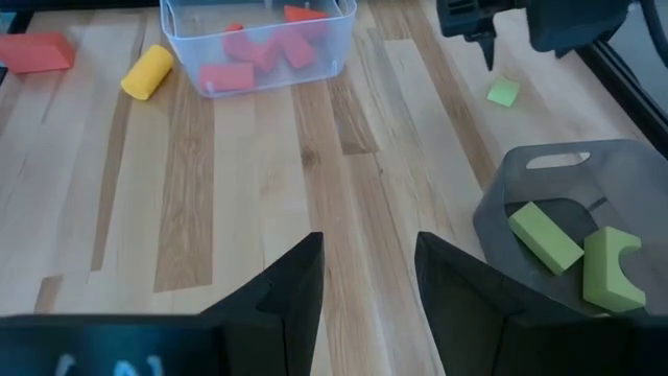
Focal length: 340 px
Keeping the gripper fixed, to line up with it the light green block near <539, 233> would have to be pushed in this view to the left.
Best lateral move for the gripper to line up with the yellow cylinder: left.
In image coordinates, the gripper lies on the following side of the small green block near <502, 95>: left.
The answer for where the light green block near <539, 233> is vertically in the image relative to the yellow cylinder is down.
For the light green block near <539, 233> versus the small green block near <502, 95> in the camera frame, the vertical direction is down.
